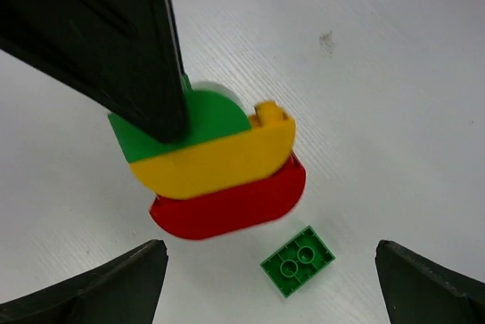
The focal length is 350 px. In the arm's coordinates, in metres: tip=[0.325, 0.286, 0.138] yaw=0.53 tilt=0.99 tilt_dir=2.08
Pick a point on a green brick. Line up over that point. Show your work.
Green brick: at (304, 255)
Spot straight below the gripper: (266, 247)
Gap right in the picture ≈ 0.029 m
Gap up in the picture ≈ -0.006 m
Picture right, in the arm's axes = (cos(yaw), sin(yaw)) = (cos(0.53), sin(0.53)) = (0.863, 0.506)
Picture up, in the arm's axes = (-sin(yaw), cos(yaw)) = (-0.506, 0.863)
Move = gap right × picture right + gap up × picture up = 0.029 × (0.863, 0.506) + (-0.006) × (-0.506, 0.863) = (0.028, 0.009) m
New position = tip + move = (0.325, 0.286) + (0.028, 0.009) = (0.353, 0.295) m
Distance to move = √(0.028² + 0.009²) = 0.029 m
Lined up to begin with (within 0.02 m)? 0.029 ≥ 0.02, so no
